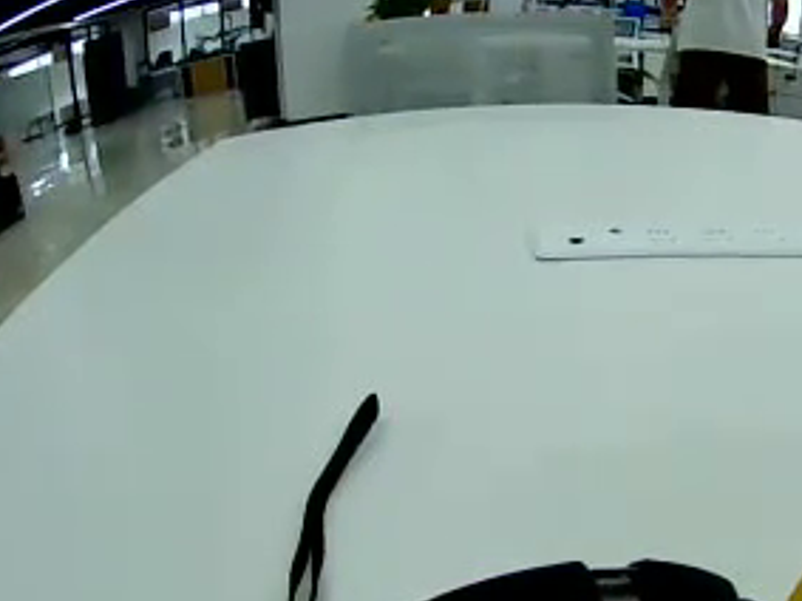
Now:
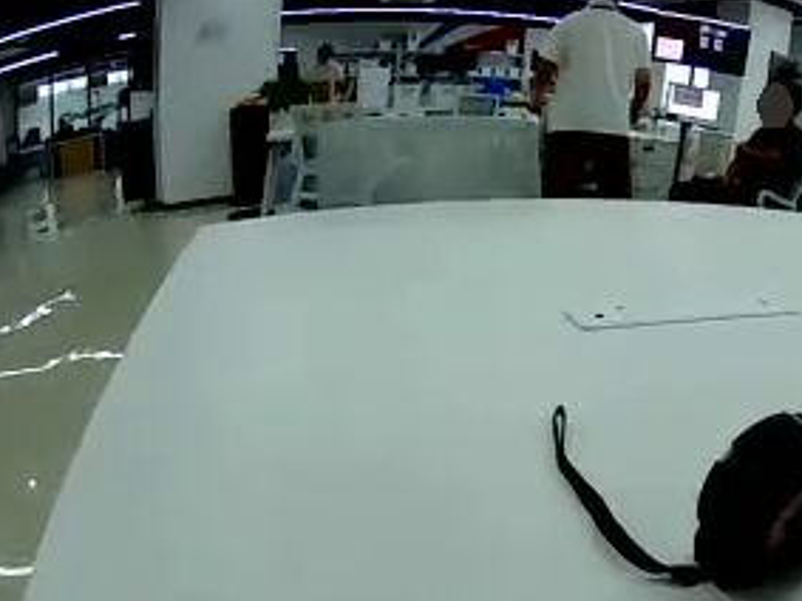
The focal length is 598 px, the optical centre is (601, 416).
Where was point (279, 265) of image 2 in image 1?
[249, 180]
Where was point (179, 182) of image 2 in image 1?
[302, 100]
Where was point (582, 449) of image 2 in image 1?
[374, 475]
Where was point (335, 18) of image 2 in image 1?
out of view
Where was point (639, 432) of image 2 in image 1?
[495, 451]
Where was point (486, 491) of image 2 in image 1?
[184, 536]
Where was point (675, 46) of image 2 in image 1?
out of view
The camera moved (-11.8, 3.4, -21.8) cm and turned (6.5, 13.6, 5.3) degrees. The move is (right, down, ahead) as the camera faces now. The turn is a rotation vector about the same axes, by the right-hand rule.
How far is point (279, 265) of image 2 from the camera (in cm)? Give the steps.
Match in image 1: (249, 180)
Lens distortion: too large to triangulate
Depth: about 68.3 cm
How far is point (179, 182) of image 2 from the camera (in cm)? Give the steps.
Match in image 1: (302, 100)
Lens distortion: too large to triangulate
Depth: about 400.4 cm
